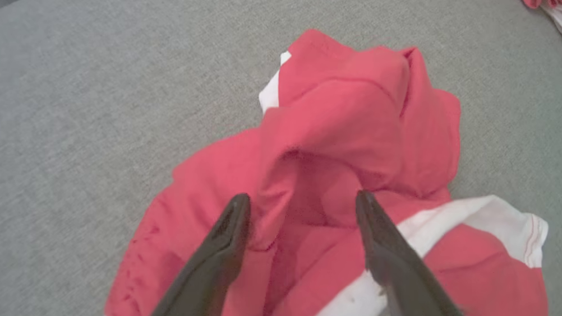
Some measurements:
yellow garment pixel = no yellow garment visible
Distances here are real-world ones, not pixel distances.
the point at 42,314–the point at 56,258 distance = 2.7 centimetres
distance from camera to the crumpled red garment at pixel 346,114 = 8.7 centimetres
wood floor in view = no
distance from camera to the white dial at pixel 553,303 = not in view
